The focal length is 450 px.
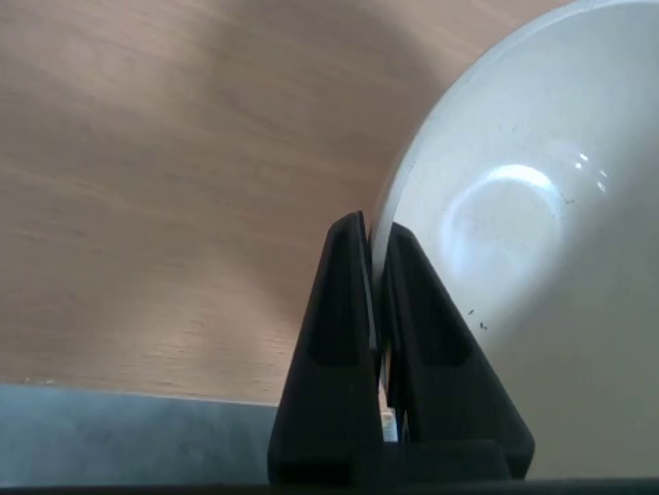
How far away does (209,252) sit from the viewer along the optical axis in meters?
0.155

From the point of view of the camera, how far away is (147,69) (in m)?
0.163

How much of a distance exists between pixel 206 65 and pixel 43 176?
0.239ft

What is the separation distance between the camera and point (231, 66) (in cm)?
17.9

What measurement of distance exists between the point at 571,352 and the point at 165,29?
0.194m

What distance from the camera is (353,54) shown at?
21.0 cm

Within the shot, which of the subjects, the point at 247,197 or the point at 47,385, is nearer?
the point at 47,385

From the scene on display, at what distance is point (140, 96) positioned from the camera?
0.159 meters

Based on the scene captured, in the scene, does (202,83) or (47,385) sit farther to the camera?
(202,83)

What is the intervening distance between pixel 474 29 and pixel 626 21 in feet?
0.518

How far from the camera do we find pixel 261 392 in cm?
15.3

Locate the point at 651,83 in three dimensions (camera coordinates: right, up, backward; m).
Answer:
(0.097, 0.050, -0.132)

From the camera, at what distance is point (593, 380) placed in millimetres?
155

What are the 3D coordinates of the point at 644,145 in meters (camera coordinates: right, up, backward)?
(0.107, 0.035, -0.149)

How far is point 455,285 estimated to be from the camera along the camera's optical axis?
0.163m

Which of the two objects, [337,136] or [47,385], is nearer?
[47,385]

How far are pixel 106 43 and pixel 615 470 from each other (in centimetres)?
22.4

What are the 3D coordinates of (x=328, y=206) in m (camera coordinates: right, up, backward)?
(0.000, 0.016, -0.181)

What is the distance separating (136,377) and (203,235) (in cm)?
5.0

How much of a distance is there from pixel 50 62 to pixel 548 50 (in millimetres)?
156

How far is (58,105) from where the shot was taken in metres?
0.146
